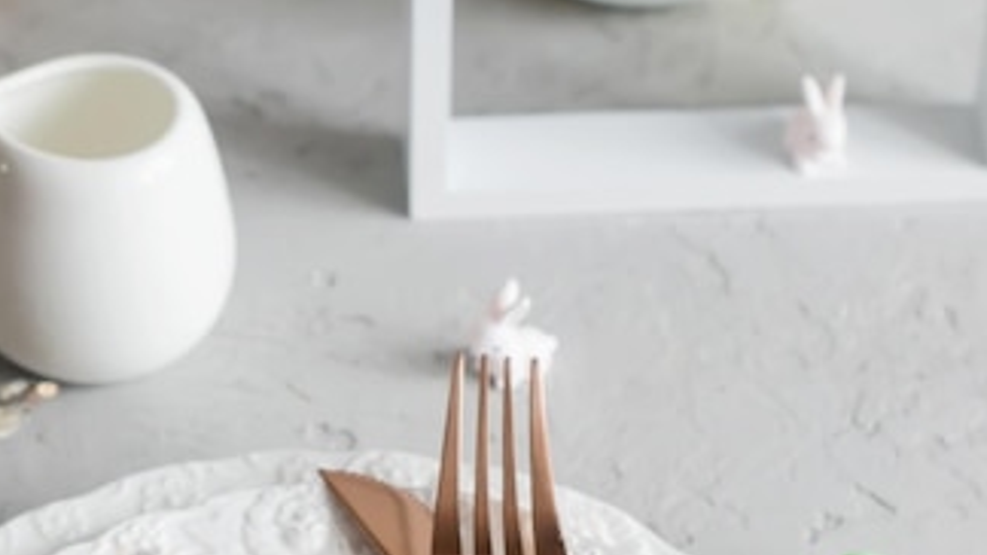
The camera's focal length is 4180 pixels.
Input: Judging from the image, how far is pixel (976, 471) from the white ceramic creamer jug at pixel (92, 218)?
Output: Approx. 25.2 cm
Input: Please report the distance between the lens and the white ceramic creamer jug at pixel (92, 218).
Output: Approx. 113.9 cm
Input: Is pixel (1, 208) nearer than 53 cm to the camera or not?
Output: No
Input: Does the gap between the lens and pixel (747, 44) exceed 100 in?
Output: No
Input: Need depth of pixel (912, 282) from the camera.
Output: Approx. 122.7 cm
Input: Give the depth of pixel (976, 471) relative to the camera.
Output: Approx. 114.8 cm
